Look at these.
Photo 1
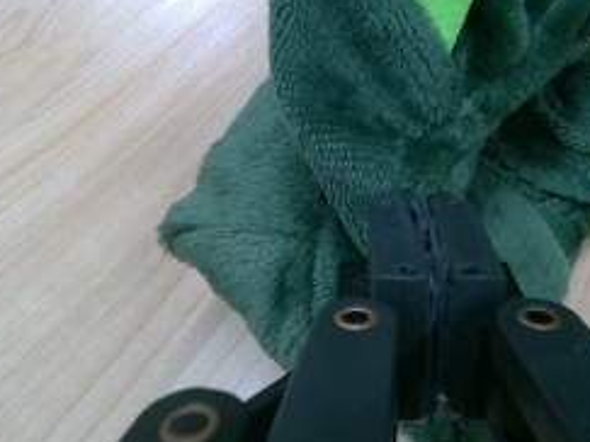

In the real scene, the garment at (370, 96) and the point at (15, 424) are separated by 15.4 centimeters, point to point.
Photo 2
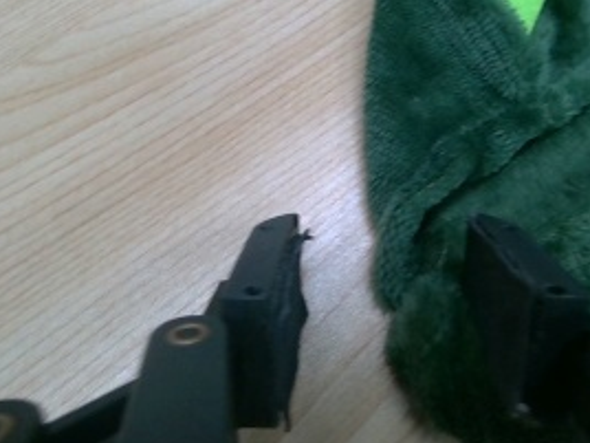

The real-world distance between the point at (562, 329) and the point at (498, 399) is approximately 2.0 centimeters.
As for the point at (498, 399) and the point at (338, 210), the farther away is the point at (338, 210).
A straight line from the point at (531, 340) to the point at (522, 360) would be 0.4 centimeters long.
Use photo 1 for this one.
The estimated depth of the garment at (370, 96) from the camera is 9.9 centimeters.
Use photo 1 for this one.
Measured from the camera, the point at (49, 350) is 18.5 centimeters away.
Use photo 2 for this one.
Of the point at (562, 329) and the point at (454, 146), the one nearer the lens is the point at (562, 329).
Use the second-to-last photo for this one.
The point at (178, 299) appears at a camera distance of 18.4 centimeters.
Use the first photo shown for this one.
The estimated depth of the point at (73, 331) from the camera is 18.6 centimeters.
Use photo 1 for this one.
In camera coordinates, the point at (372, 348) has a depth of 6.6 centimeters.
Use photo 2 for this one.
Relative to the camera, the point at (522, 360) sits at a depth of 6.8 centimeters.
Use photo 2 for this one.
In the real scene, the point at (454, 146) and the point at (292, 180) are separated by 4.0 centimeters, point to point.
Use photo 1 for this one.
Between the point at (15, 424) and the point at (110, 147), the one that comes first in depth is the point at (15, 424).
